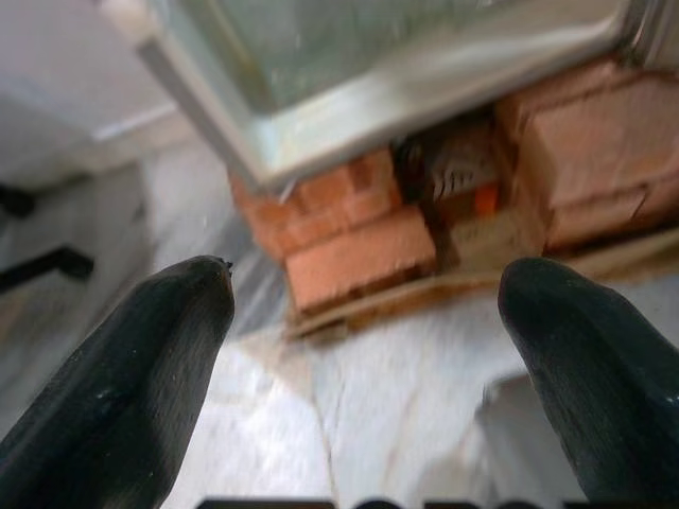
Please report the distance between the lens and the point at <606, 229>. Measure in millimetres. 512 millimetres
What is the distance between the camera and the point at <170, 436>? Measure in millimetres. 70 millimetres
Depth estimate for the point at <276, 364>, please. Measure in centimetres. 63.3 centimetres
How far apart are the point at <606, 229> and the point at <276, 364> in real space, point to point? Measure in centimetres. 46.6 centimetres
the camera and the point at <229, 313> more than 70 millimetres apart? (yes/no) yes
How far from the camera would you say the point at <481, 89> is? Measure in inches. 17.8 inches
